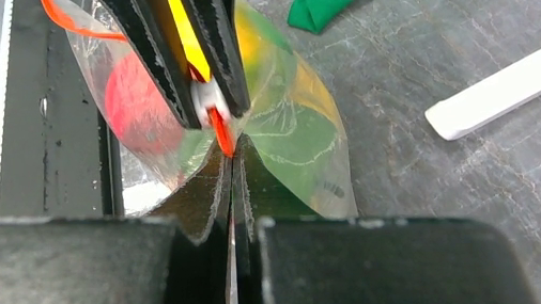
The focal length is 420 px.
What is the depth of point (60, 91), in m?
0.464
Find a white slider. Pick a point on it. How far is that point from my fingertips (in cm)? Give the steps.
Where the fingertips would meet: pixel (234, 148), depth ≈ 14.9 cm
White slider: pixel (459, 115), depth ≈ 33.2 cm
Forward = object depth − fingertip depth = 33.2 − 14.9 = 18.3 cm
Right of the fingertips ≈ 17.7 cm
Down from the fingertips ≈ -0.1 cm
Distance = √(forward² + right² + down²) = √(18.3² + 17.7² + (-0.1)²) = 25.5 cm
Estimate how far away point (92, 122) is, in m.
0.437
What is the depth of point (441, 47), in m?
0.385
